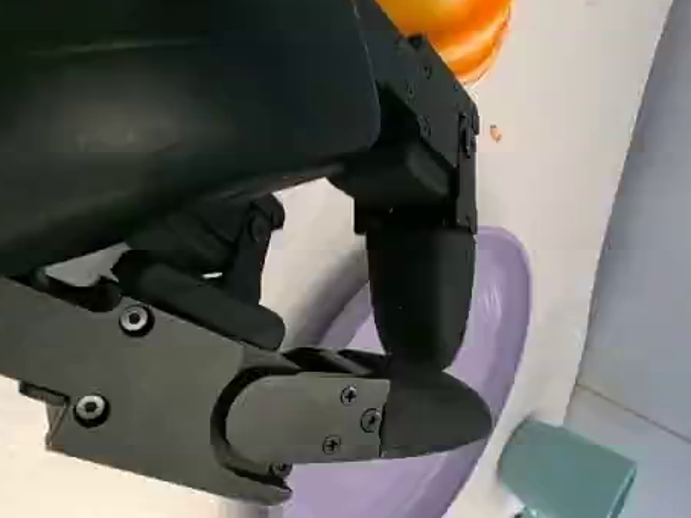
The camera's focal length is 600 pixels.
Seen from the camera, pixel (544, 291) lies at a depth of 42 cm.
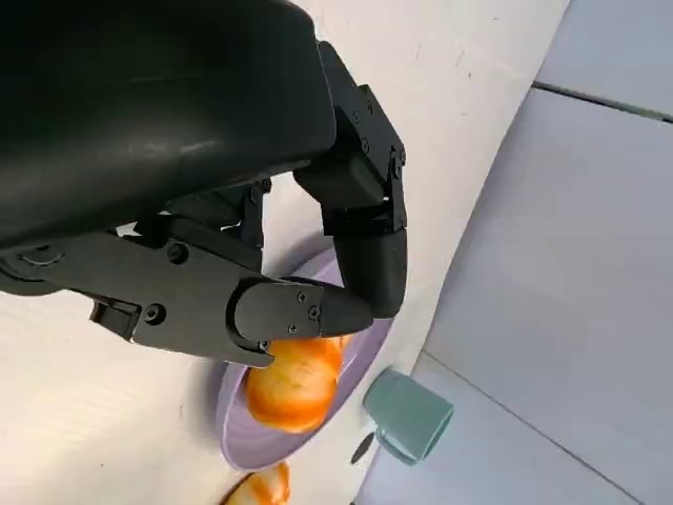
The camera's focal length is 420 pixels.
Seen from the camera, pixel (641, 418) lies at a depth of 47 cm.
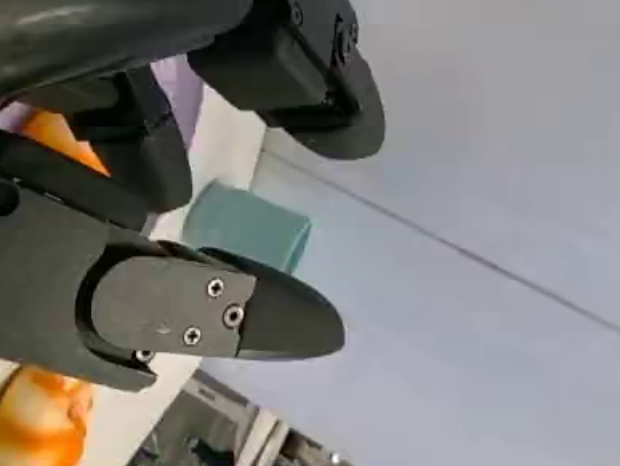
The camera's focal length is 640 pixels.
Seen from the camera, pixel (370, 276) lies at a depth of 69 cm.
